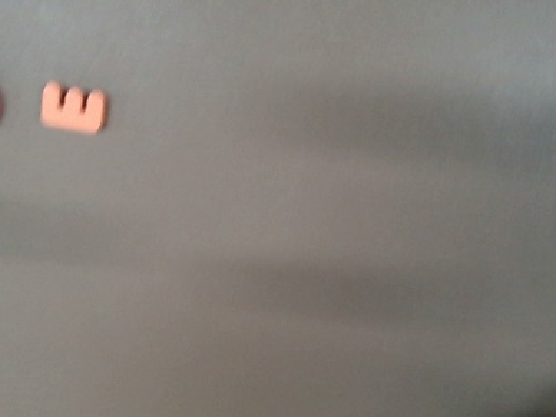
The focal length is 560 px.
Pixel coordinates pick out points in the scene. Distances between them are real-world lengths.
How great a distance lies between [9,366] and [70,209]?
0.376ft

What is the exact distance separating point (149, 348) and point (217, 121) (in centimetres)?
14.6

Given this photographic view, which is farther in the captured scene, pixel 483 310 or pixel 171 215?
pixel 483 310

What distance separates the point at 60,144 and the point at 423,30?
0.662 feet

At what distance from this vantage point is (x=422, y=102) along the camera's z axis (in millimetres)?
303

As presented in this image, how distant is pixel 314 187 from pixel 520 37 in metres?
0.130

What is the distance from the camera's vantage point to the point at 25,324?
12.99 inches

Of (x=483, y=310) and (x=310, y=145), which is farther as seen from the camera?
(x=483, y=310)

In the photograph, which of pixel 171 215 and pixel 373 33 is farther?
pixel 171 215

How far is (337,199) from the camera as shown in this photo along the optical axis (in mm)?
316

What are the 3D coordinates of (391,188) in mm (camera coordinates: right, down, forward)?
(63, -11, 315)

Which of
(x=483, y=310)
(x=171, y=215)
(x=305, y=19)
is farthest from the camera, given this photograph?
(x=483, y=310)

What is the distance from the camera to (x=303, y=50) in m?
0.294

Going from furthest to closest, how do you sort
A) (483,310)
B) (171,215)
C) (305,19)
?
(483,310) → (171,215) → (305,19)

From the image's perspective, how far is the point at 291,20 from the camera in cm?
29.0

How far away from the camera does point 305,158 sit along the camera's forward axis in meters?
0.309

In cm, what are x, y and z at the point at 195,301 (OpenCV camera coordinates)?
(-5.0, 5.6, 32.9)

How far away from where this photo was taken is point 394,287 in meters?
0.331

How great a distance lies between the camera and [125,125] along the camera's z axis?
0.985 ft

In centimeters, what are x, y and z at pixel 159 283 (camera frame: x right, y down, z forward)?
(-7.0, 4.5, 32.6)

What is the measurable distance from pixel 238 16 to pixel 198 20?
21 mm

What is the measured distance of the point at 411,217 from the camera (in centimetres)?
32.0

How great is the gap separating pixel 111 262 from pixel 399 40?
0.659 ft
